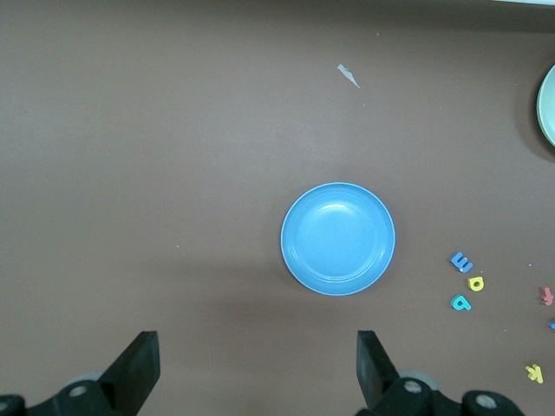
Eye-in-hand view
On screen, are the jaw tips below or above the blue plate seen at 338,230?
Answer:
below
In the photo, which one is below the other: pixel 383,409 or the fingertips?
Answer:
pixel 383,409
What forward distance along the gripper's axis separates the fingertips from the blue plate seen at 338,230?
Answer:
43.3 cm
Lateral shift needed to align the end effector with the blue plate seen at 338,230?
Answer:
right by 11.3 cm
